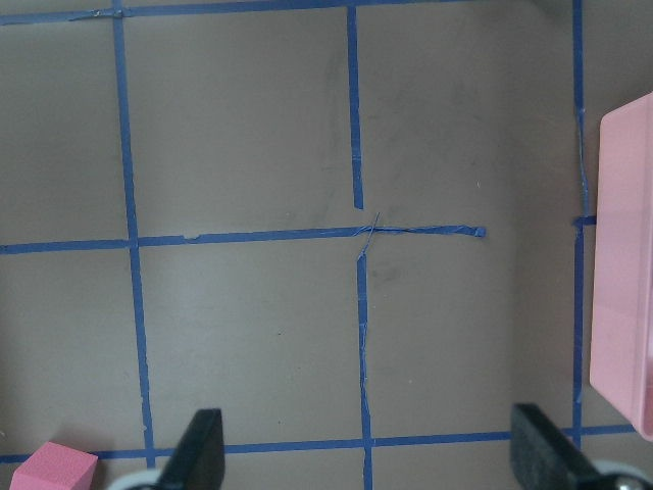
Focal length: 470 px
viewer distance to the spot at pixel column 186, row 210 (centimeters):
50
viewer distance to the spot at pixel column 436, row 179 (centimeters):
50
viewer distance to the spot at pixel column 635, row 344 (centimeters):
44
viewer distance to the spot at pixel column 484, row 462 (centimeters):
53
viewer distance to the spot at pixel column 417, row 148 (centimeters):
50
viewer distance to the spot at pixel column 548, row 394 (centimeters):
53
